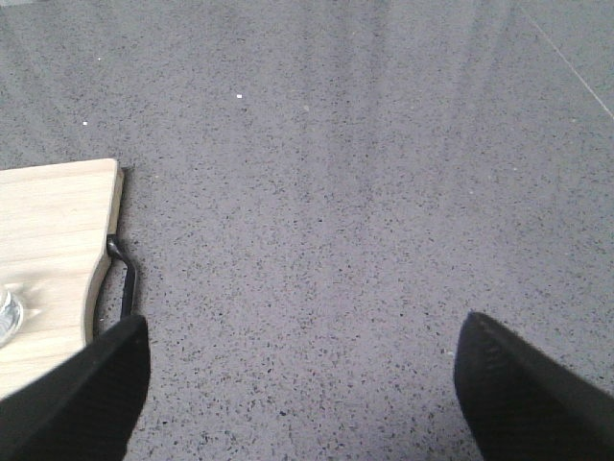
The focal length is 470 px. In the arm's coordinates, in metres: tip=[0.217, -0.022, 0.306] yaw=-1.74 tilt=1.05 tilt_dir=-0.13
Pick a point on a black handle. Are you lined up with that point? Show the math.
Black handle: pixel (129, 279)
Where the gripper would land if lowered vertically: below the image
Gap right in the image ≈ -0.142 m
Gap up in the image ≈ 0.139 m
Image right, in the arm's axes = (cos(yaw), sin(yaw)) = (cos(-1.74), sin(-1.74)) = (-0.168, -0.986)
Image up, in the arm's axes = (-sin(yaw), cos(yaw)) = (0.986, -0.168)
Move = gap right × image right + gap up × image up = -0.142 × (-0.168, -0.986) + 0.139 × (0.986, -0.168) = (0.161, 0.117) m
Goal = tip + move = (0.217, -0.022) + (0.161, 0.117) = (0.378, 0.095) m
Distance to move = √(0.161² + 0.117²) = 0.199 m
Lined up (within 0.02 m)? 0.199 ≥ 0.02, so no
